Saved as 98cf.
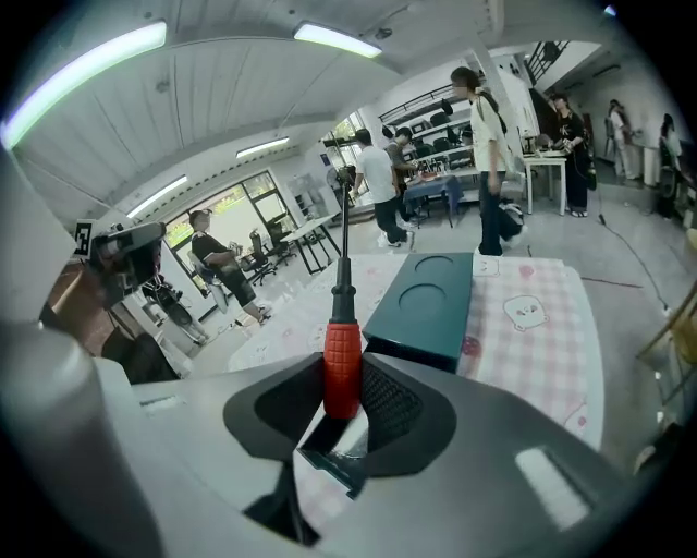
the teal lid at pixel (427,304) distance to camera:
0.8 feet
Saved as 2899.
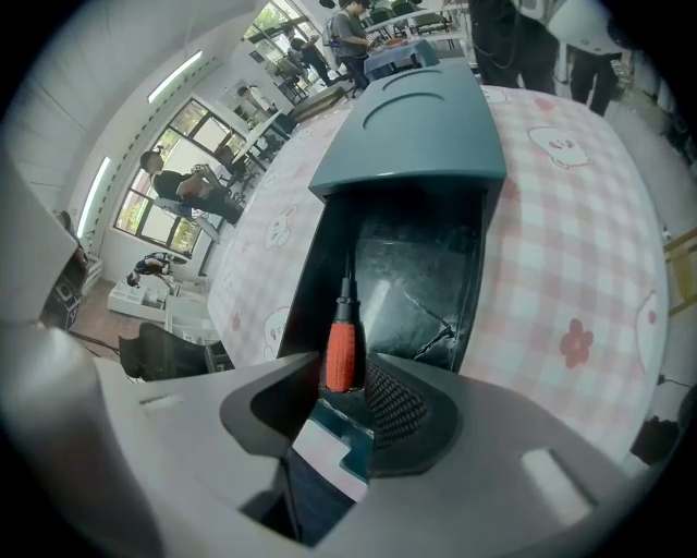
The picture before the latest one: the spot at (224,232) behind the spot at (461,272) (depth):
11.7 feet
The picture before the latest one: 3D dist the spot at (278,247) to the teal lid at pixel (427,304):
13.9 feet
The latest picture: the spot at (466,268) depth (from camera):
0.3 feet
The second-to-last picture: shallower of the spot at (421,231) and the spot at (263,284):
the spot at (421,231)
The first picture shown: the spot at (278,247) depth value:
13.1 feet
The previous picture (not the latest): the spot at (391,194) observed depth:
6.1 feet
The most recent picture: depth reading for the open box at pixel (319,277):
0.5 feet
